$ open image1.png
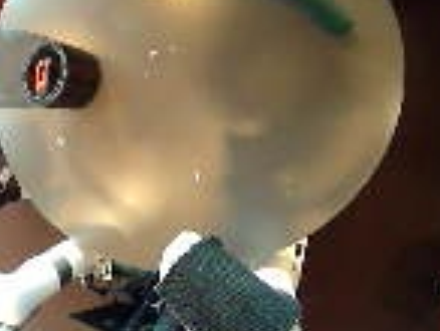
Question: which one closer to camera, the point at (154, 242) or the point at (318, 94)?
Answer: the point at (318, 94)

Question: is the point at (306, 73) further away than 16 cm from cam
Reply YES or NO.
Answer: YES

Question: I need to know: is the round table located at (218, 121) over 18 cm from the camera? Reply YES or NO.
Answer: YES

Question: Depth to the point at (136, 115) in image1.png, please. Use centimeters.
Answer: 37.4 cm

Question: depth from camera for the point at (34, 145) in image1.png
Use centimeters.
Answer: 41.7 cm

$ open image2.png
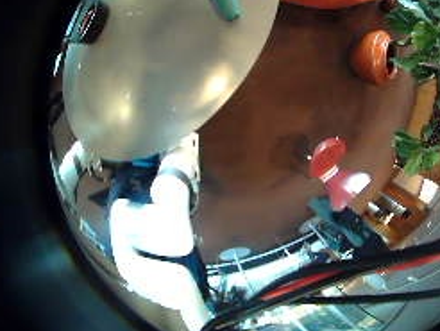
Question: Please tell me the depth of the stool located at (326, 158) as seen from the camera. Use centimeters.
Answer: 95.3 cm

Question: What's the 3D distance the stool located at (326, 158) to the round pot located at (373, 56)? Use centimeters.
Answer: 113.8 cm

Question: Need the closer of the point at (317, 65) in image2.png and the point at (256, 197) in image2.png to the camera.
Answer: the point at (317, 65) in image2.png

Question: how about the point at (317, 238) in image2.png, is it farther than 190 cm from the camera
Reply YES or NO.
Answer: YES

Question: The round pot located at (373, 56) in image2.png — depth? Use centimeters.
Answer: 34.7 cm

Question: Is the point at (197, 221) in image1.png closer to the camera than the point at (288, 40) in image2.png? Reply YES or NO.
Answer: YES

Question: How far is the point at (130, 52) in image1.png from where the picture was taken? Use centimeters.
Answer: 36.2 cm

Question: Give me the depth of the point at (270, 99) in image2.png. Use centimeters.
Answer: 101.5 cm

